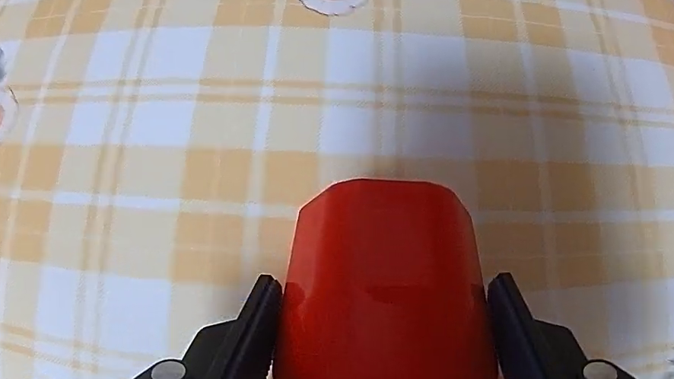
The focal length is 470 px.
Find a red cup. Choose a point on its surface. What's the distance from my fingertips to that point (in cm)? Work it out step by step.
Where the fingertips would meet: at (381, 283), depth: about 13.1 cm
Red cup: at (383, 372), depth: about 8.5 cm
Forward = object depth - fingertip depth = 8.5 - 13.1 = -4.6 cm
Right of the fingertips: about 0.1 cm
Down from the fingertips: about 0.6 cm
Straight-line distance = sqrt(forward^2 + right^2 + down^2) = sqrt((-4.6)^2 + 0.1^2 + 0.6^2) = 4.6 cm
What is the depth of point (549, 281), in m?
0.16
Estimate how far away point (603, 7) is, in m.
0.21
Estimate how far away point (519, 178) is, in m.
0.17
